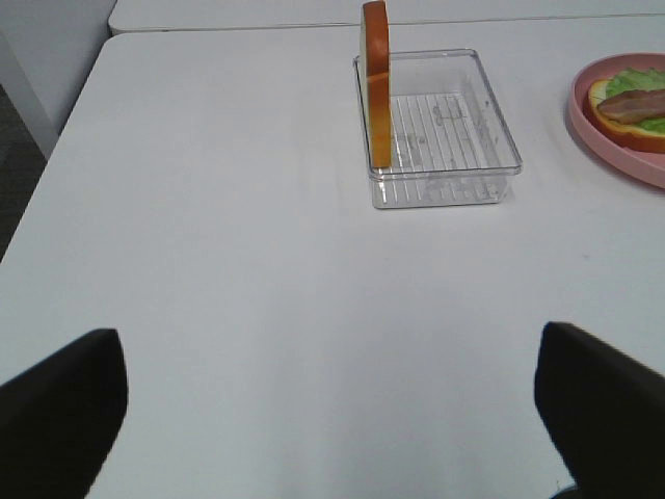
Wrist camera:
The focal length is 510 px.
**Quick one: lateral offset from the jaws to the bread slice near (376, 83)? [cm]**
4.5 cm to the right

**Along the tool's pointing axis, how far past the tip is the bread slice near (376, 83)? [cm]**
35.6 cm

